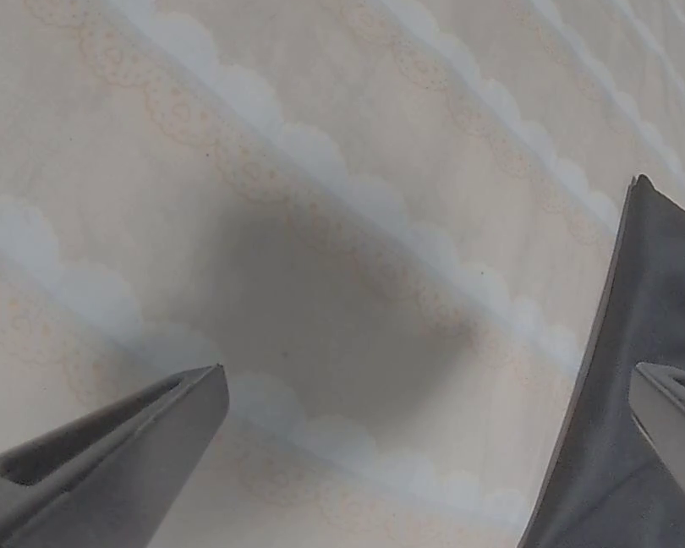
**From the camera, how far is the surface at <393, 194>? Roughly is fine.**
Close to 16 cm.

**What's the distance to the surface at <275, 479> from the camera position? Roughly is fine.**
14 cm from the camera.

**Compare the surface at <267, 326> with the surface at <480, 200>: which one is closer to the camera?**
That would be the surface at <267, 326>.

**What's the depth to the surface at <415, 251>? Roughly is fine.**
Close to 16 cm.

